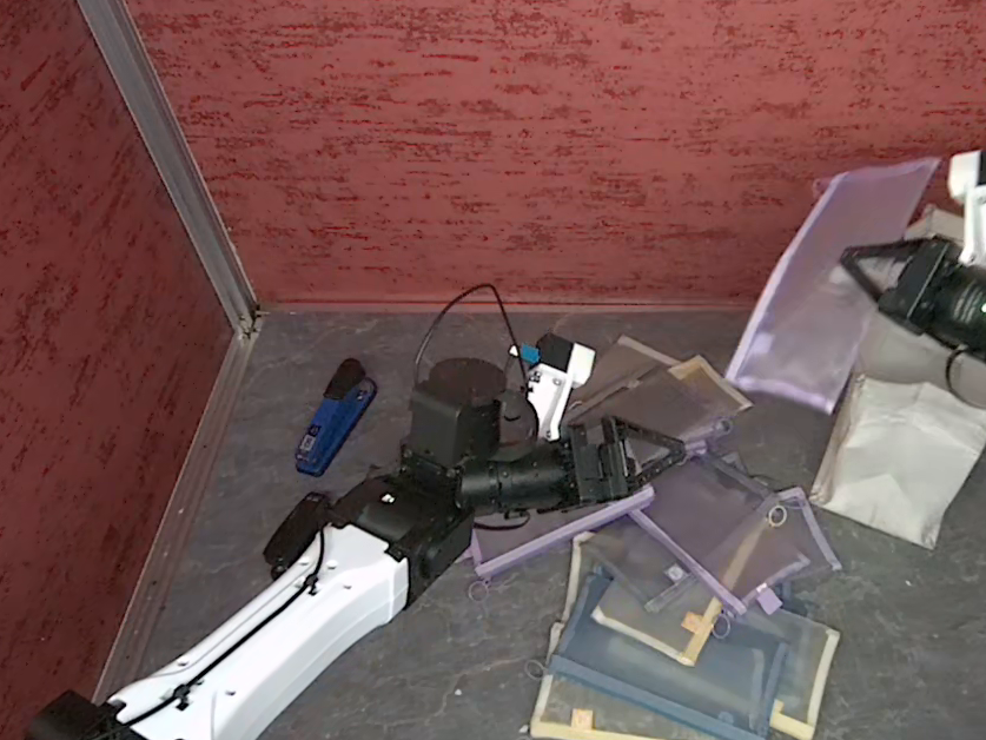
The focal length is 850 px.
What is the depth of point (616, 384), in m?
1.091
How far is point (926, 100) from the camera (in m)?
1.000
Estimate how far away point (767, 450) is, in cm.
108.3
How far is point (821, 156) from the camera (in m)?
1.059
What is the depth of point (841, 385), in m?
0.665
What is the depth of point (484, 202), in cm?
111.7
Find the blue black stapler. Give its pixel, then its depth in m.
(349, 388), 1.081 m
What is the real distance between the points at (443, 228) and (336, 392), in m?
0.262
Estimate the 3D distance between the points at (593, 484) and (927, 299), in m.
0.283
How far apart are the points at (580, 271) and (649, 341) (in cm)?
14.2
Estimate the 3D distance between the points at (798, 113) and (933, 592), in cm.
57.6
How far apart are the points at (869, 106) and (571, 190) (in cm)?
37.7
